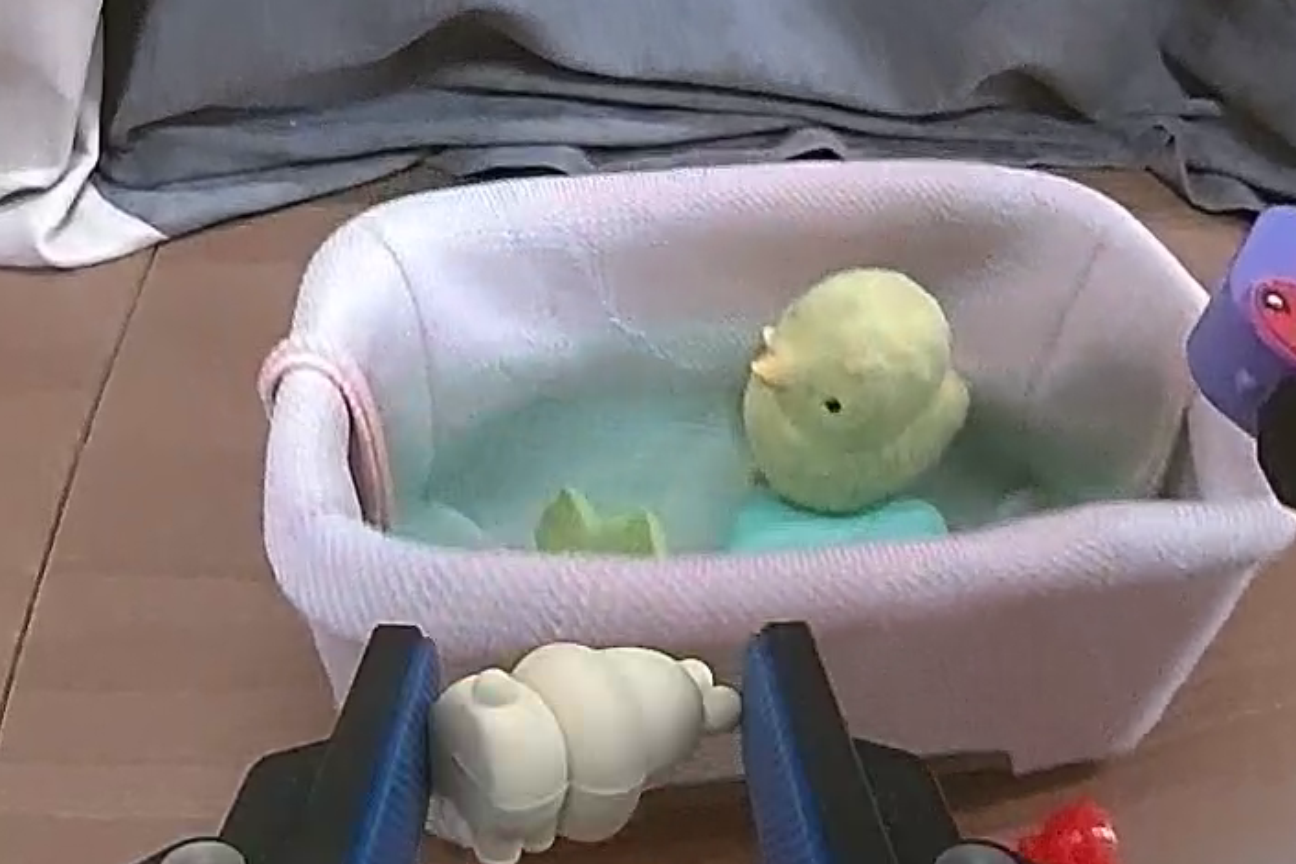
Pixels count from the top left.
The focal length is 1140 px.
Input: Jaw opening for the yellow-green chick plush?
Output: 57 millimetres
Input: which one closer to camera, the pink fabric basket or the yellow-green chick plush?
Output: the pink fabric basket
